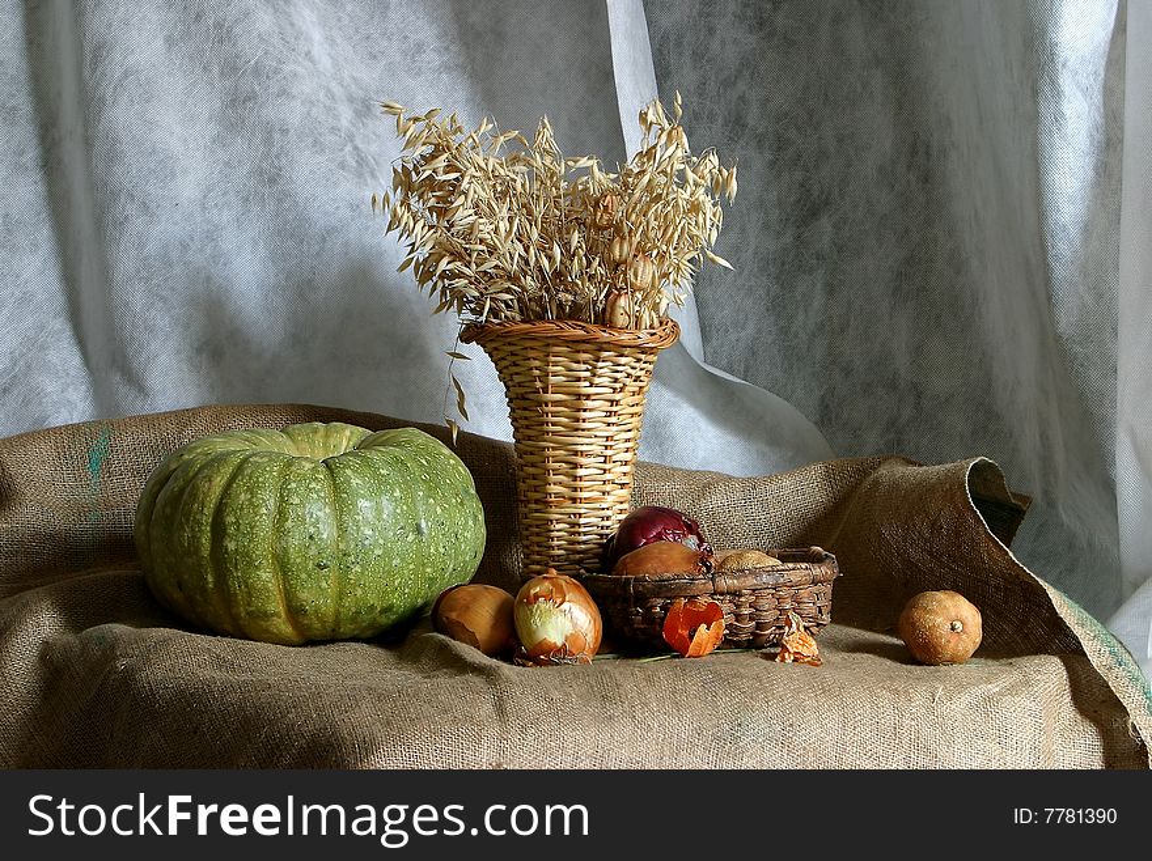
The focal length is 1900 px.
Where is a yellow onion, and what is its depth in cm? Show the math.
Location: (555, 622)
Endpoints: (538, 576), (572, 662)
Apparent span = sqrt((572 - 538)**2 + (662 - 576)**2) = 92 px
Physical span ~ 6.6 cm
Depth = focal length * physical span / apparent span = 1900 * 6.6 / 92 = 136.3 cm
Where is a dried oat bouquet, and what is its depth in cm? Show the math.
Location: (553, 221)
Endpoints: (372, 203), (718, 232)
Apparent span = sqrt((718 - 372)**2 + (232 - 203)**2) = 347 px
Physical span ~ 27.0 cm
Depth = focal length * physical span / apparent span = 1900 * 27.0 / 347 = 147.8 cm
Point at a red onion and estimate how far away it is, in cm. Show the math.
Location: (651, 533)
Endpoints: (605, 544), (698, 524)
Apparent span = sqrt((698 - 605)**2 + (544 - 524)**2) = 95 px
Physical span ~ 7.4 cm
Depth = focal length * physical span / apparent span = 1900 * 7.4 / 95 = 148.0 cm
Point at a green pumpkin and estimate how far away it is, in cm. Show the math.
Location: (308, 530)
Endpoints: (138, 541), (483, 520)
Apparent span = sqrt((483 - 138)**2 + (541 - 520)**2) = 346 px
Physical span ~ 25.6 cm
Depth = focal length * physical span / apparent span = 1900 * 25.6 / 346 = 140.6 cm
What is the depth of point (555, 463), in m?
1.518
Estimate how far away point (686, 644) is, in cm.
134.3
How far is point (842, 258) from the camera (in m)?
1.885
